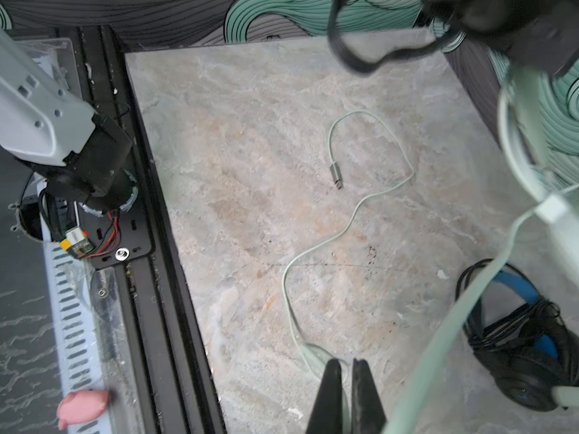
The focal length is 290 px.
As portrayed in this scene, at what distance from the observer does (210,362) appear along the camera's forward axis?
42.1 cm

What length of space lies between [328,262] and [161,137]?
13.37 inches

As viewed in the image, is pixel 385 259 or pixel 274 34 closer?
pixel 385 259

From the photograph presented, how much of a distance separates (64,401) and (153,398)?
0.086m

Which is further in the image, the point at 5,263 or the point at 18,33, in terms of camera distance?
the point at 18,33

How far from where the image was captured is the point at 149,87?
55.6 centimetres

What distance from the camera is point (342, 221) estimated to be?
0.505 metres

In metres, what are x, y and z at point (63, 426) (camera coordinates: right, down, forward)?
(-0.240, 0.214, 0.375)

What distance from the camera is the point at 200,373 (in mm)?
421

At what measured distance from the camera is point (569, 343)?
37.5cm

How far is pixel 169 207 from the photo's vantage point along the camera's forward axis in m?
0.488

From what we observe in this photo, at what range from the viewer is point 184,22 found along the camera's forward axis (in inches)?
24.20

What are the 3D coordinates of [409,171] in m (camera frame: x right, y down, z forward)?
(0.249, -0.089, 0.555)

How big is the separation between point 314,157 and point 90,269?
36.7cm

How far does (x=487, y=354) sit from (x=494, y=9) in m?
0.468

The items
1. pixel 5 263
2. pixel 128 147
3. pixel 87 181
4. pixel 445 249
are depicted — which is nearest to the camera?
pixel 87 181

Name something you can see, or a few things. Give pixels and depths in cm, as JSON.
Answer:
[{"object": "black headset", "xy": [531, 347], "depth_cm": 37.7}]

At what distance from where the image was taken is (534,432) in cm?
41.3
